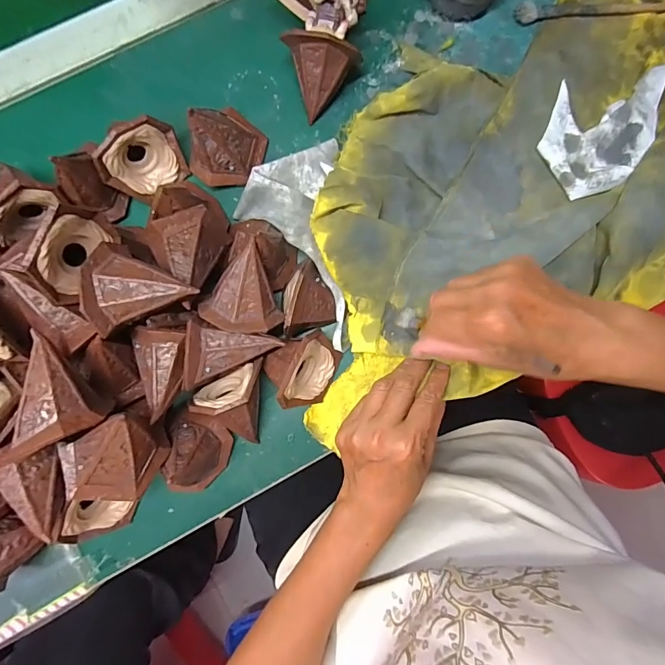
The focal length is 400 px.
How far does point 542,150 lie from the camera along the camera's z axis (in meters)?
0.35

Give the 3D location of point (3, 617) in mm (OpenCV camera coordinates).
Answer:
(-269, 234, 362)

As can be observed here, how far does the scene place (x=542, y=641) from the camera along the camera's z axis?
0.701 feet

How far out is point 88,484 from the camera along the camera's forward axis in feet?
0.94

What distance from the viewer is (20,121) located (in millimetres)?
369

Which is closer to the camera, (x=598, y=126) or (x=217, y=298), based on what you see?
(x=217, y=298)

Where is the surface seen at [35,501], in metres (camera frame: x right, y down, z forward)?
(-0.196, 0.112, 0.288)

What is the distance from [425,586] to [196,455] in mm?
199

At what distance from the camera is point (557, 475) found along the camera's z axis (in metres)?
0.41

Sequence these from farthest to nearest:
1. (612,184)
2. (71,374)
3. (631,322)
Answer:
(612,184)
(71,374)
(631,322)

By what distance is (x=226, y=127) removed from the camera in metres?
0.32

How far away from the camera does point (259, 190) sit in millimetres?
343

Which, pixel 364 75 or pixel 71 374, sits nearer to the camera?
pixel 71 374

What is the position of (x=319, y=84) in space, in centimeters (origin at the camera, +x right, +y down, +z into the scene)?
(-1.0, -20.9, 33.2)

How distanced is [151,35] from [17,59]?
11.5cm

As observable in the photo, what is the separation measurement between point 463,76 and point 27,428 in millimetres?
422

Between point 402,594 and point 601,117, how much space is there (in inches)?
17.77

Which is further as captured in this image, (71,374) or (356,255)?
(356,255)

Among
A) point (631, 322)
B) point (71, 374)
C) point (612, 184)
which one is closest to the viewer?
point (631, 322)

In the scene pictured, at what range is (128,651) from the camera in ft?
2.01

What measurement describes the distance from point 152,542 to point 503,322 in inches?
13.42

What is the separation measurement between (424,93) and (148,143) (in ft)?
0.77

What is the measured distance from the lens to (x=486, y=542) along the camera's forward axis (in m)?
0.34
